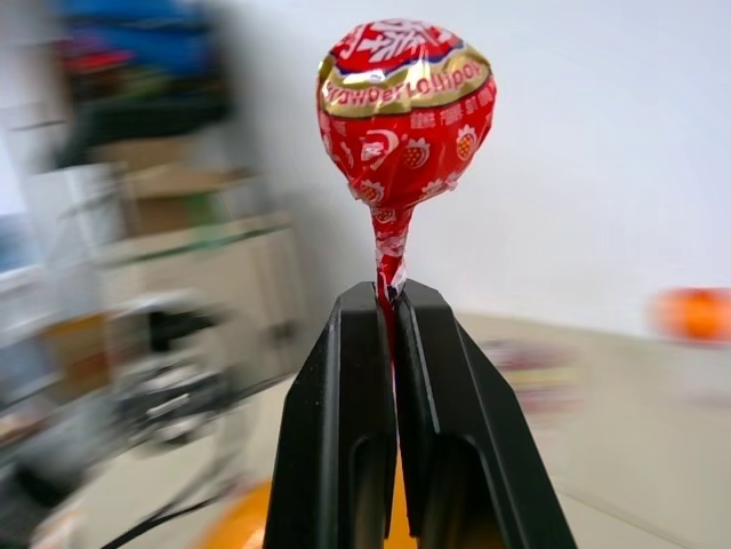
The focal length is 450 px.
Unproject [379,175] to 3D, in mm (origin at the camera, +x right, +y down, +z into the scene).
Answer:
(4, -17, 77)

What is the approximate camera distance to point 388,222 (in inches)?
3.30

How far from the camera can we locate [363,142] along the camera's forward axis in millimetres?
76

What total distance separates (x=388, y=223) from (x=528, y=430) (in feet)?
0.139

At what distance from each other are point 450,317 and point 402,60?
0.045 meters

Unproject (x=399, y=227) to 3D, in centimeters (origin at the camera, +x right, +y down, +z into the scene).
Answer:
(0.8, -0.8, 8.4)

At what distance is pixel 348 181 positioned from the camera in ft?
0.266

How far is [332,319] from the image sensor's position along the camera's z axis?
7.7 centimetres

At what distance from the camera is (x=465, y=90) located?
77 mm

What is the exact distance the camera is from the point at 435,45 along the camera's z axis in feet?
0.257

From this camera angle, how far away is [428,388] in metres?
0.062

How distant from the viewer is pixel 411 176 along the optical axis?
7.8cm

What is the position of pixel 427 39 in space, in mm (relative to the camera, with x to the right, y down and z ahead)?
(13, -41, 79)

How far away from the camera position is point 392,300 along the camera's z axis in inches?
3.41
